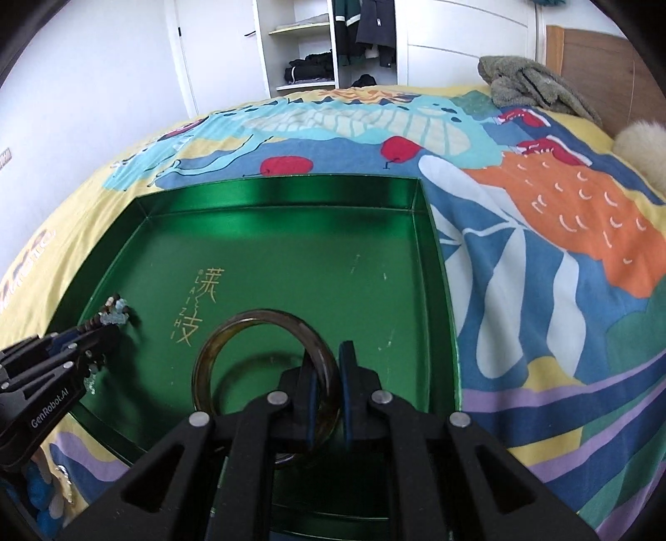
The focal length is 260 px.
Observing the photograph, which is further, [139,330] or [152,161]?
[152,161]

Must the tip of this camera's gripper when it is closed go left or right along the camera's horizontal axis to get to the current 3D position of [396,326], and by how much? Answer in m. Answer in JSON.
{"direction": "right", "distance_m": 0.037}

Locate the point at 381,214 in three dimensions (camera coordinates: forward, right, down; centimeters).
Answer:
(19.9, 4.2, -5.3)

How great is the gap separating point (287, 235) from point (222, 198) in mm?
82

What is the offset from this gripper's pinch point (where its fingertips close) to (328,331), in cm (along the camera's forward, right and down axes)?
(1.2, -0.2, -0.8)

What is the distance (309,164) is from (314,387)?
9.59 inches

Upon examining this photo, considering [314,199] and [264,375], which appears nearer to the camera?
[264,375]

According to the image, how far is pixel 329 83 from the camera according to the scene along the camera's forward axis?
1099 mm

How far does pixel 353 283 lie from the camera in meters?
0.161

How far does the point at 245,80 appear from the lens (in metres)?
1.495

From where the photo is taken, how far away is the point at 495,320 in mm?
124

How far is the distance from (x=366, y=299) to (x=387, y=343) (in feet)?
0.103

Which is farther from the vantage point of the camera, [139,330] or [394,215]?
[394,215]

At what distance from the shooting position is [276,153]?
0.967 ft

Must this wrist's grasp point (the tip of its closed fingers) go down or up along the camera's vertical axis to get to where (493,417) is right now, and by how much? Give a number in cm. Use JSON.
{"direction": "down", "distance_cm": 3.3}

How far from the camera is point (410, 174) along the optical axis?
22.5cm

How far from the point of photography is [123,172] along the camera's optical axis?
41.3 centimetres

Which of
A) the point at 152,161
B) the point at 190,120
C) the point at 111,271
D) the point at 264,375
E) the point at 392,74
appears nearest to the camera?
the point at 264,375

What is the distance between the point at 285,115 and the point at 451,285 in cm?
47.9

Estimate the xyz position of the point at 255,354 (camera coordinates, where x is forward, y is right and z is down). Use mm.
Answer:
(133, -41, 41)

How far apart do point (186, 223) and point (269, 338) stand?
163 millimetres

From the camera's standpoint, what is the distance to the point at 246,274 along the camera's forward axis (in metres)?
0.172

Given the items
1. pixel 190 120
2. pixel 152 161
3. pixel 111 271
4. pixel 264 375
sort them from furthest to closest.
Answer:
pixel 190 120, pixel 152 161, pixel 111 271, pixel 264 375

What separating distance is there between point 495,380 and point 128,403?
0.219m

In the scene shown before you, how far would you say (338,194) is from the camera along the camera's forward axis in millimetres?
200

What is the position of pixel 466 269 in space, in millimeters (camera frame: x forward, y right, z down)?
(157, 93, -7)

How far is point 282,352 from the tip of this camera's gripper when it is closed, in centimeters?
2.7
